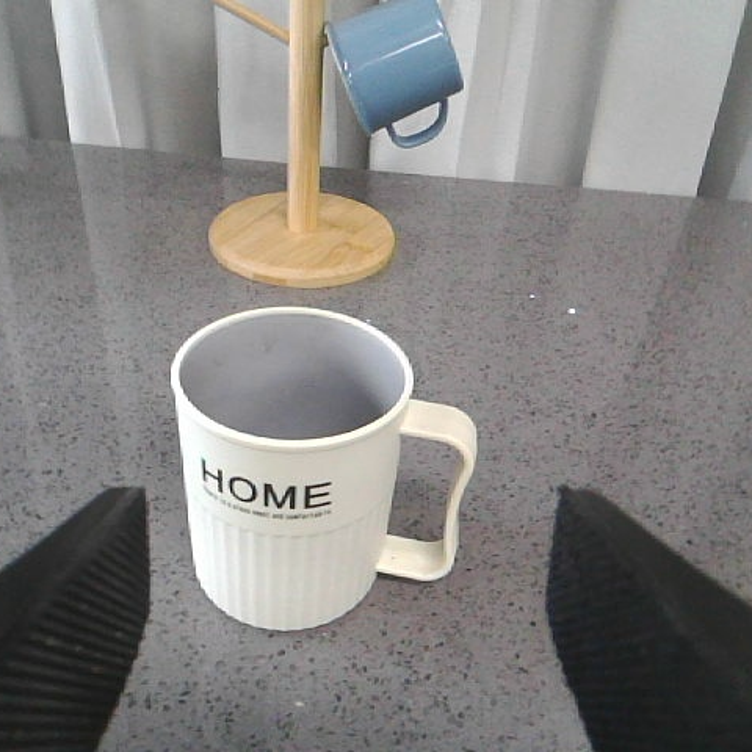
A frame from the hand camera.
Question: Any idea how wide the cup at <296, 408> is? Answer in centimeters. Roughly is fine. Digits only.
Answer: 10

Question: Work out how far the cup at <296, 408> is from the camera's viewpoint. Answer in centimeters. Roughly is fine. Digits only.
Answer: 32

